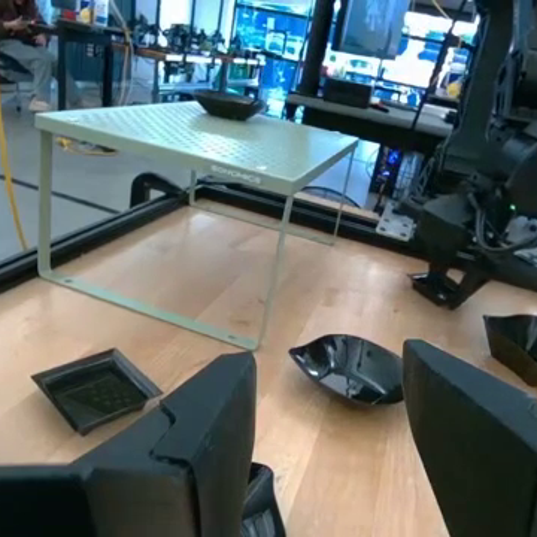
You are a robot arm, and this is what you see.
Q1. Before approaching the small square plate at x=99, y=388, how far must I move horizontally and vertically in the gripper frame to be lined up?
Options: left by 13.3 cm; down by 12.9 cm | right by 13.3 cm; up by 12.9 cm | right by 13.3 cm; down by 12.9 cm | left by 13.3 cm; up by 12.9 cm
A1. left by 13.3 cm; down by 12.9 cm

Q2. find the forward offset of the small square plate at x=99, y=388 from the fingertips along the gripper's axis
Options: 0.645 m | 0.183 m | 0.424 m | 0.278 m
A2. 0.183 m

